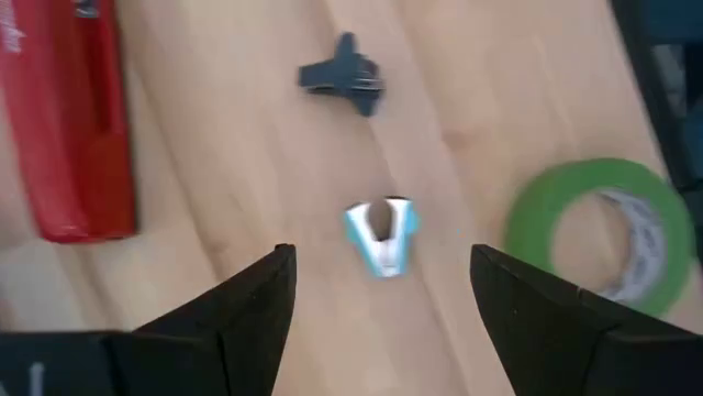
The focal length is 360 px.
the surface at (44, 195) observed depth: 19 cm
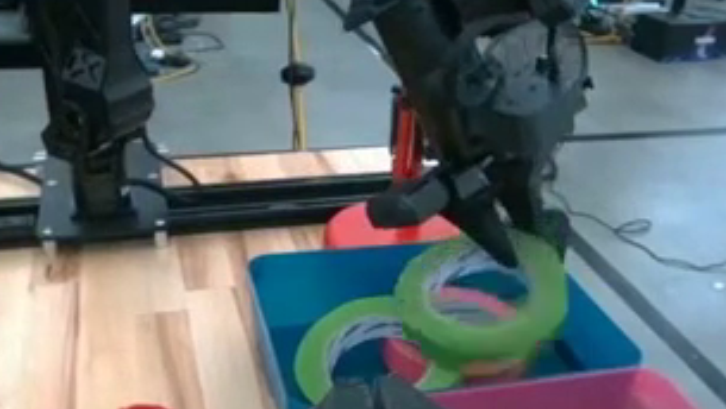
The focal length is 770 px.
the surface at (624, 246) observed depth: 261 cm
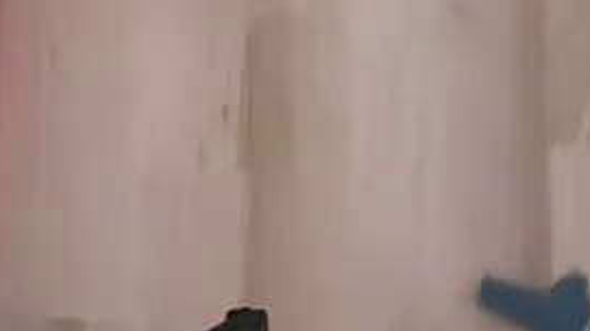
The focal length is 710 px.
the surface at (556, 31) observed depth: 33 cm
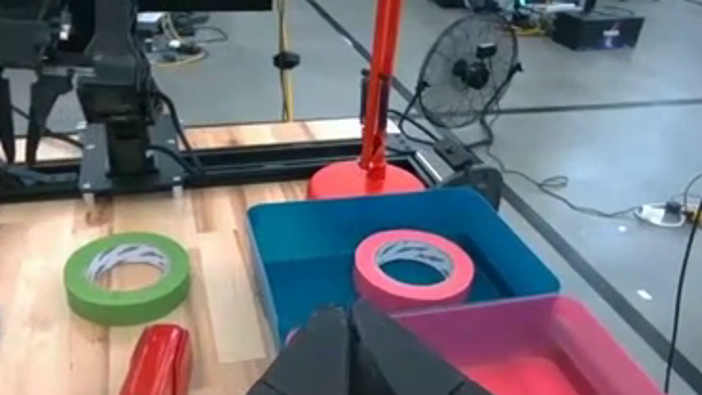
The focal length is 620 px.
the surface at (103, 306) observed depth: 53 cm
